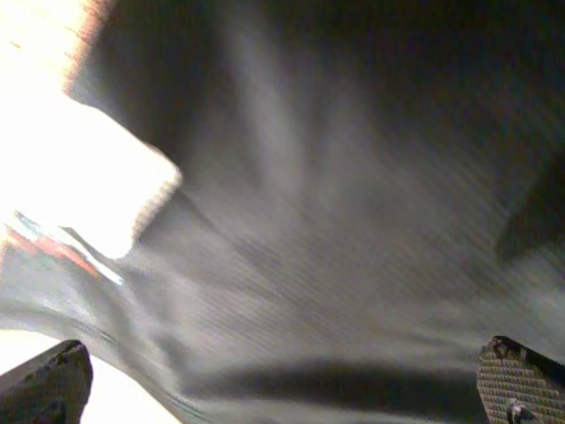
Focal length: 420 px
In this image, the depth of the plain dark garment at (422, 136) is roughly 0.086m.
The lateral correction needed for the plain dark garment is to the right.
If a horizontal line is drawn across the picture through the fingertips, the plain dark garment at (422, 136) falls above it.
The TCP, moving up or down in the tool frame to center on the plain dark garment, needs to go 0.049m up.
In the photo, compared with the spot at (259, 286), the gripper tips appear lower.
